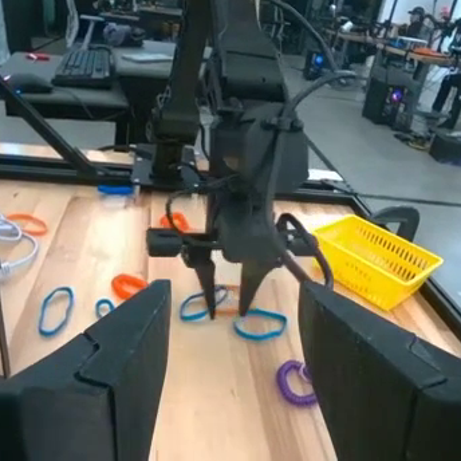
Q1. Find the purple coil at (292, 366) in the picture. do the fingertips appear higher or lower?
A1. higher

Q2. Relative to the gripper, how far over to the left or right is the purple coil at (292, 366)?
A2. 86 millimeters right

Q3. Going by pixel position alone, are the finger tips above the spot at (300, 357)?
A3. yes

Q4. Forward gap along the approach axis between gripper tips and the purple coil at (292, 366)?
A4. 280 millimeters

